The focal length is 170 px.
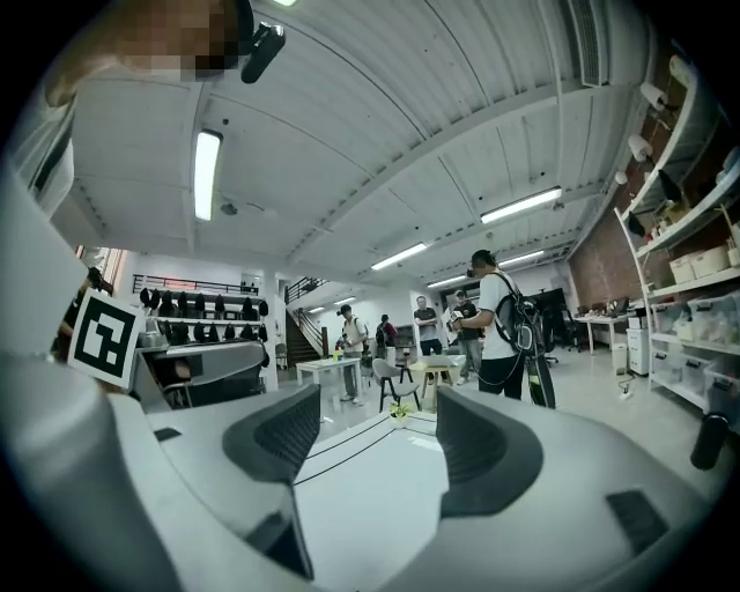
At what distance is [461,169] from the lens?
1.75 metres

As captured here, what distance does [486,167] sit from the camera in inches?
65.27

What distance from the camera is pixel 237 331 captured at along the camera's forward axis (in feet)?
7.77

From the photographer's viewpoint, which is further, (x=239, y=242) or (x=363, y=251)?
(x=363, y=251)

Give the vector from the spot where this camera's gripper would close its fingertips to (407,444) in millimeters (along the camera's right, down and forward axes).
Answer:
(100, 343, 290)

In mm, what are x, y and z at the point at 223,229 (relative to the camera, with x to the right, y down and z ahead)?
(-2480, -1184, 2241)

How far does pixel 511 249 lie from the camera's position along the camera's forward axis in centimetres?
398.6

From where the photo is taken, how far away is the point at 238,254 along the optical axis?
2.90m

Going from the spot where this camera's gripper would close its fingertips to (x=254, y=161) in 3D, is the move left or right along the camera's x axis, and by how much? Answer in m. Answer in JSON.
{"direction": "left", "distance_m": 1.256}

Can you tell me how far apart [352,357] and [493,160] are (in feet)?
11.93

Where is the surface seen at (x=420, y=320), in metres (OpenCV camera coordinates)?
(0.919, 0.394, 3.361)

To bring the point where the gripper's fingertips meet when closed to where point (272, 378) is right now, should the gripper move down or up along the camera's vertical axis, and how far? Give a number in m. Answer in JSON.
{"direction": "down", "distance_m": 1.401}

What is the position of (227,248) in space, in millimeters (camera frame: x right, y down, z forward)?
(-2853, -1033, 2735)

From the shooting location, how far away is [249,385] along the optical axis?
56.50 inches

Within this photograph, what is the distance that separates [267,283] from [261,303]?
83.0 centimetres

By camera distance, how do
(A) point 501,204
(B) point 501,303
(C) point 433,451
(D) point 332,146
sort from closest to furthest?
(C) point 433,451
(B) point 501,303
(D) point 332,146
(A) point 501,204

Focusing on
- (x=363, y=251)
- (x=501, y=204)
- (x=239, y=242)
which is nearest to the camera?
(x=501, y=204)

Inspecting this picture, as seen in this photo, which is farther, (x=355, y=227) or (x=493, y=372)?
(x=355, y=227)

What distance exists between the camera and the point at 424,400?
177.1cm

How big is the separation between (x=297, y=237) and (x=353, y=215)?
1148mm

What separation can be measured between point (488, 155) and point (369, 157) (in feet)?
4.67

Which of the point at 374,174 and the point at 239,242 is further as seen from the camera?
the point at 239,242

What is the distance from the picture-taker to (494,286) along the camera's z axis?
108.3 centimetres

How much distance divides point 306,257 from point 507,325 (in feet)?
12.40

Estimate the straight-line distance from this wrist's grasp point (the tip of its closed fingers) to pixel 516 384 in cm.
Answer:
144.9

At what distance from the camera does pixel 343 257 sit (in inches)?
154.98

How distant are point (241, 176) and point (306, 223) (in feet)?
3.56
